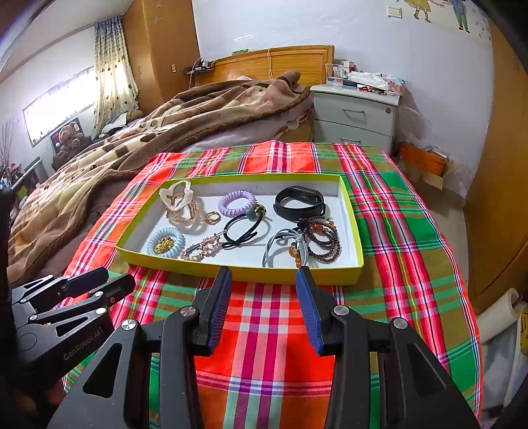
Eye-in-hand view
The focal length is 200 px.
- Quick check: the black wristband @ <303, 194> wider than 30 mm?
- Yes.
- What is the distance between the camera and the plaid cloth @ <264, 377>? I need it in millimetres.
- 127 mm.
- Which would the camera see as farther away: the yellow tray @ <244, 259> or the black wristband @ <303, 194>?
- The black wristband.
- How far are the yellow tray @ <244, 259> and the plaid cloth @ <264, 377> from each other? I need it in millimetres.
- 123 mm.
